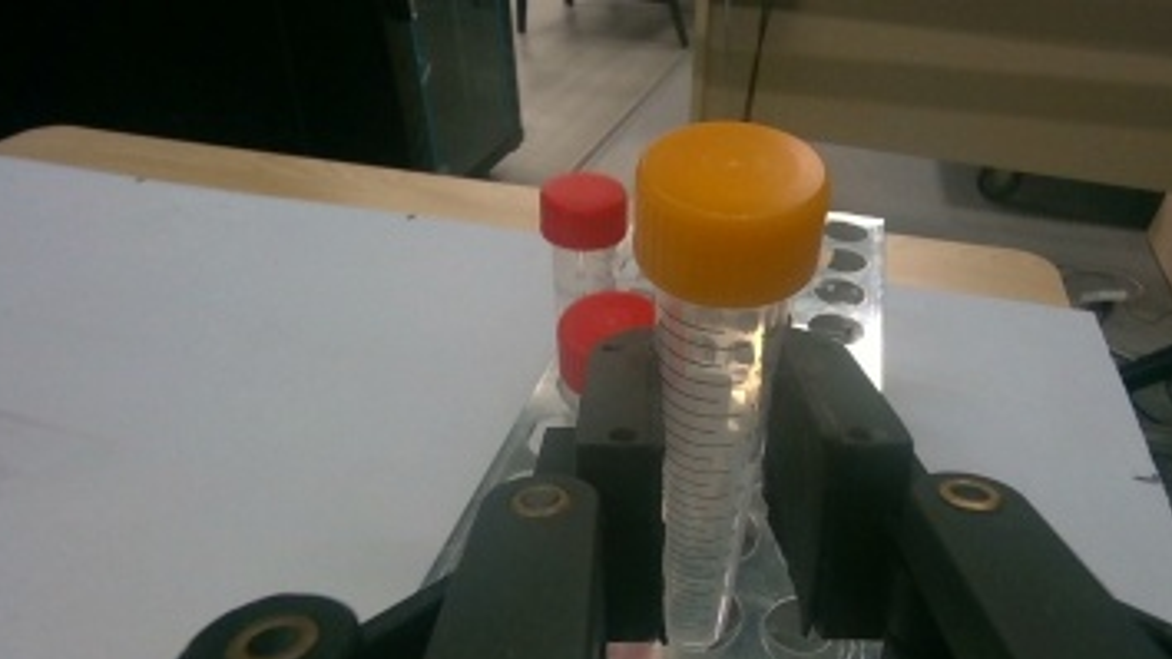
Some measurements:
### Find the true width of the orange cap seen at [733, 177]. A rough figure will do. Tell me briefly.
18mm or so.

### Say the depth of the orange cap seen at [733, 177]. A rough figure will do. Tell me briefly.
About 69mm.

